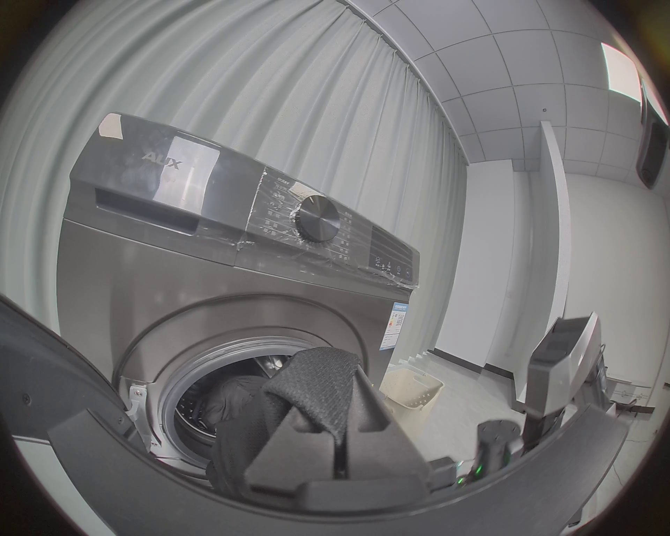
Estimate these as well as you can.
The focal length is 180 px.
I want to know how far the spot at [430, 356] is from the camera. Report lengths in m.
Around 2.047 meters.

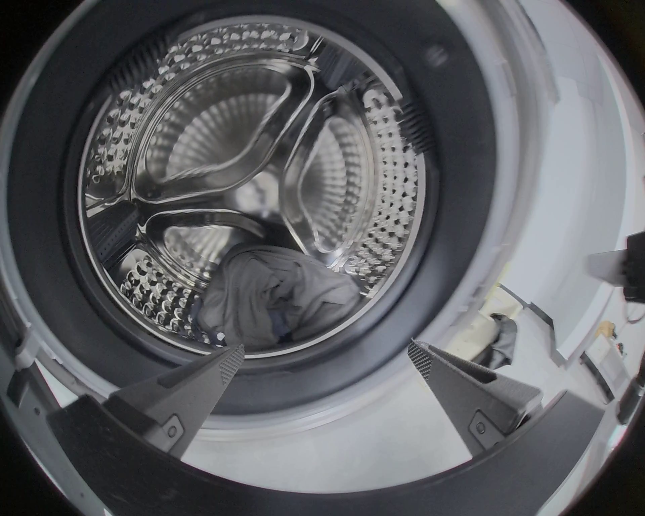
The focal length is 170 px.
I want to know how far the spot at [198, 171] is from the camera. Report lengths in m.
Around 0.242 meters.

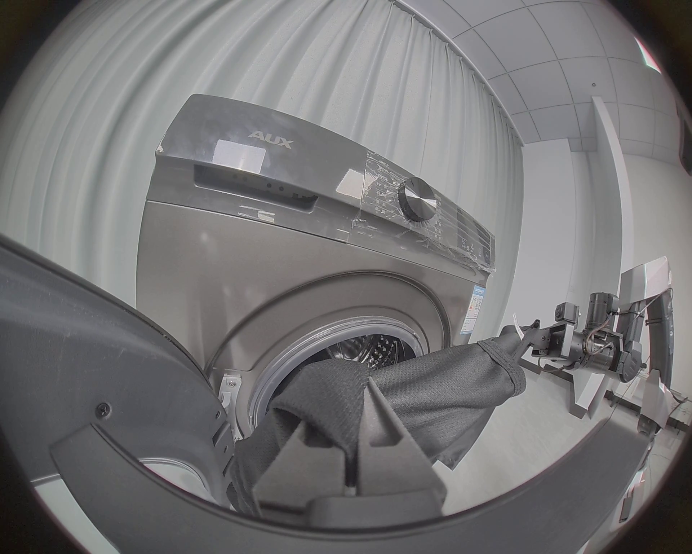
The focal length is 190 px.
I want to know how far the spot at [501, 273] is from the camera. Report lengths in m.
Around 1.600 meters.

